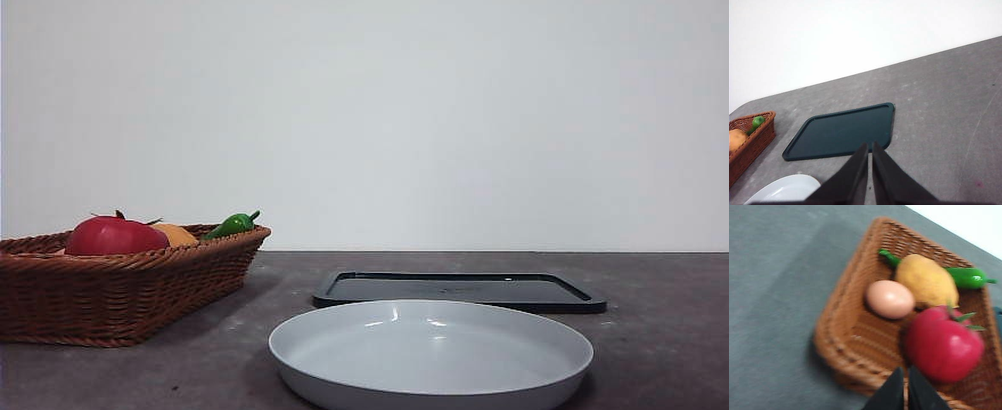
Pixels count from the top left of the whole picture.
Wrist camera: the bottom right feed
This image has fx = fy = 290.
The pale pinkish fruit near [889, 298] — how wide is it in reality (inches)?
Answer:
About 2.4 inches, judging by the image.
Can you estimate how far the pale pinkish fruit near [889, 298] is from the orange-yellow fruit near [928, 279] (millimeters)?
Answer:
Best guess: 62 millimeters.
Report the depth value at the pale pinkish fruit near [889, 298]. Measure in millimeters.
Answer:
The depth is 325 millimeters.
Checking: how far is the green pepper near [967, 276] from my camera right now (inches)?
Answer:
It's 16.5 inches away.
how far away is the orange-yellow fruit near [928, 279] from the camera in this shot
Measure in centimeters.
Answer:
Depth: 35.9 centimeters.
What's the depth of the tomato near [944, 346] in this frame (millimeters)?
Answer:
Approximately 267 millimeters.
